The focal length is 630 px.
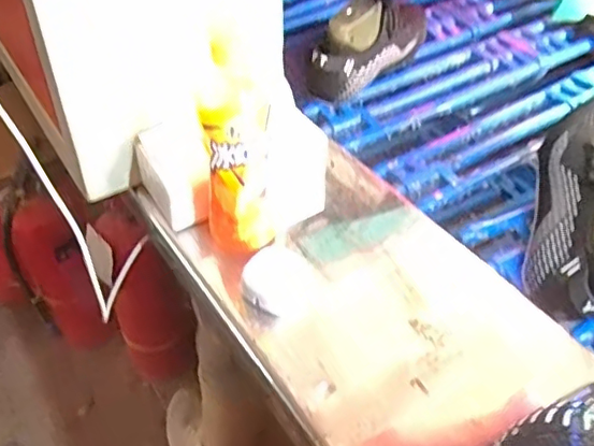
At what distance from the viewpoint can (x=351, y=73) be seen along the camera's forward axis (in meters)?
0.81

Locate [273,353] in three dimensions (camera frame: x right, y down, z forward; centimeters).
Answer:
(-2.0, 10.8, 52.2)

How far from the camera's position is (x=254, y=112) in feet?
1.59

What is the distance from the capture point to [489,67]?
37.32 inches

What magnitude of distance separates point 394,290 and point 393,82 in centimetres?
42.5

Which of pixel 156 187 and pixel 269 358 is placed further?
pixel 156 187

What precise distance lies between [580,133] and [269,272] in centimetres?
35.5

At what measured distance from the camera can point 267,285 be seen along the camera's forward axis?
558 millimetres

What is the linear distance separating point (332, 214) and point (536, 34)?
0.59m

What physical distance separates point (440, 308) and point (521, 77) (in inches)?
20.83

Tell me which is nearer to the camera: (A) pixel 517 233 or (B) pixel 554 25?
(A) pixel 517 233

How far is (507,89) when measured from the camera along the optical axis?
0.93 metres

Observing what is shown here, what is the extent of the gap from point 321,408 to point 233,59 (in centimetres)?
28.3

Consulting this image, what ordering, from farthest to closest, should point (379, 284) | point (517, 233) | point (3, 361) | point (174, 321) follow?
point (3, 361) > point (174, 321) > point (517, 233) > point (379, 284)

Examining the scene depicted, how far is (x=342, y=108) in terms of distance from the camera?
84.0 centimetres

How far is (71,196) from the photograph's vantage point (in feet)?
4.26

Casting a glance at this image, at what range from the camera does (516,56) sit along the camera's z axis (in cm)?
97.3

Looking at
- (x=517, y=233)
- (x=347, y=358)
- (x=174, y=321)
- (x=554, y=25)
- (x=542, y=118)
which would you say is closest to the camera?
(x=347, y=358)

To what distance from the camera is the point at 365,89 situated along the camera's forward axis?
86.6 cm

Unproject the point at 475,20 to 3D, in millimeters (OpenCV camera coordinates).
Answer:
(296, -336, 1058)

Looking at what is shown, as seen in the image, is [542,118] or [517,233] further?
[542,118]

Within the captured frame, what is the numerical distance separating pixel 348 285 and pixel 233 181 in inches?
5.53

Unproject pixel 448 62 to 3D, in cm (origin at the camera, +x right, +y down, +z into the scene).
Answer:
(22.7, -24.1, 95.3)
